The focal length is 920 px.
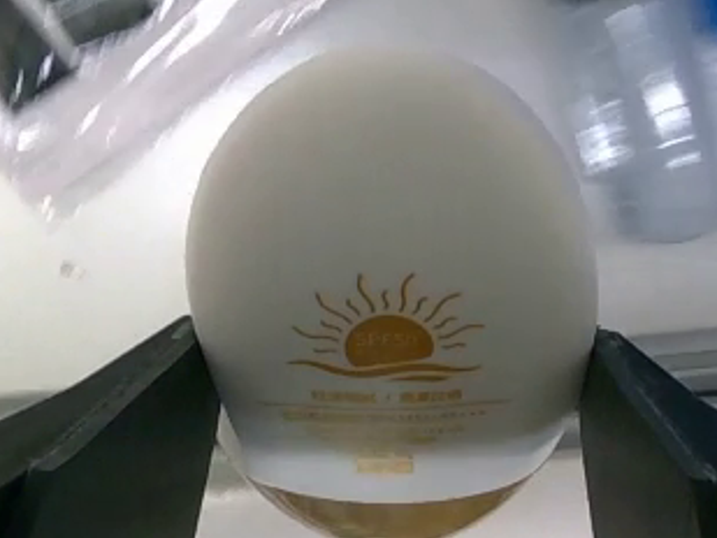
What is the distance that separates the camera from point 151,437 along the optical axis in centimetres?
11.8

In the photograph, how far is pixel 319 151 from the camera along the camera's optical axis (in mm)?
118

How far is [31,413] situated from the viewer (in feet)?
0.348

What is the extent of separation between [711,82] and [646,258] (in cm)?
5.8

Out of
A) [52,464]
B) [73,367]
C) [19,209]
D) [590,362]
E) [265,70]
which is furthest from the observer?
[73,367]

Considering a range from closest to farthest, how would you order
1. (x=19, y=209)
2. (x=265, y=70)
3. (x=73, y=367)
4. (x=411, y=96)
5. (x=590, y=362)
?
(x=411, y=96) < (x=590, y=362) < (x=265, y=70) < (x=19, y=209) < (x=73, y=367)

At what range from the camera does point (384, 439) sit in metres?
0.141

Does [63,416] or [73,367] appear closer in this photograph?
[63,416]

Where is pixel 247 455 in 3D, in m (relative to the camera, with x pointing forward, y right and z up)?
(0.149, -0.018, -0.030)

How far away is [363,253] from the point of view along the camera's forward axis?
0.405 feet

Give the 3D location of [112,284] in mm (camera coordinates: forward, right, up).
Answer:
(276, -72, -4)

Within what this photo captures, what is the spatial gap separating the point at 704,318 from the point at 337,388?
0.622 feet

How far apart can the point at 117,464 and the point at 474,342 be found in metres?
0.051

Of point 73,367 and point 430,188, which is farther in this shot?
point 73,367

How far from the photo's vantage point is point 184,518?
0.133 metres

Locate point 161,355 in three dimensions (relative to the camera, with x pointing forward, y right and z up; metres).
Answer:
(0.129, -0.027, -0.012)

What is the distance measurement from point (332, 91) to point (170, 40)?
0.130 metres

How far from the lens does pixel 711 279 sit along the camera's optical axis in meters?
0.279

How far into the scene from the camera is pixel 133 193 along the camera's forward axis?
259mm

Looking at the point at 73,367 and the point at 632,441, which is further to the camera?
the point at 73,367

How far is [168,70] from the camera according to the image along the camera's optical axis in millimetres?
238

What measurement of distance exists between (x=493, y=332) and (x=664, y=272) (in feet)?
0.543
